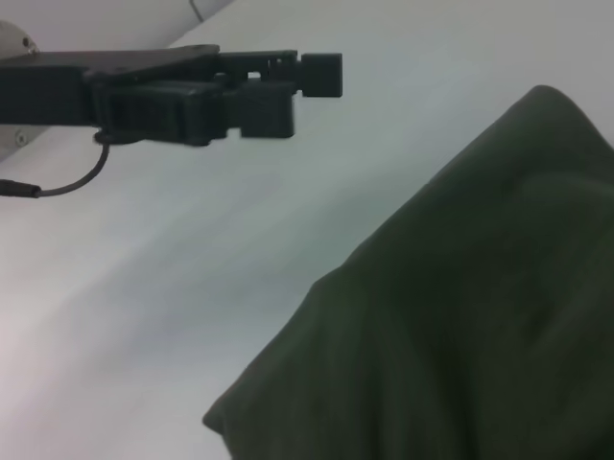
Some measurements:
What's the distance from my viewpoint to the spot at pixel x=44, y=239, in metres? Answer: Approximately 0.490 metres.
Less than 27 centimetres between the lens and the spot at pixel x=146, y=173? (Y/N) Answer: N.
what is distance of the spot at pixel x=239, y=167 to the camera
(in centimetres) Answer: Approximately 44.2 centimetres.
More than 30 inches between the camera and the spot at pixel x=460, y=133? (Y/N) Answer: N.
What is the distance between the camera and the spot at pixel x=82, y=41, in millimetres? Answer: Approximately 672 millimetres.
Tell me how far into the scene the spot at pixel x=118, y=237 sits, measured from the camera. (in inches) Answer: Approximately 17.5 inches.
